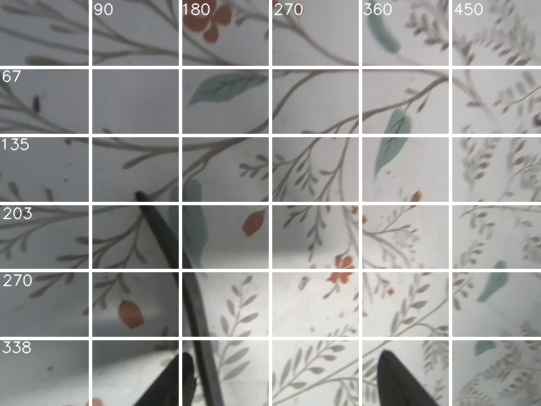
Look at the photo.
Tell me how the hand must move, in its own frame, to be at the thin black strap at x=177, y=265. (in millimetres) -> 36 mm to the left, 24 mm up and 19 mm forward
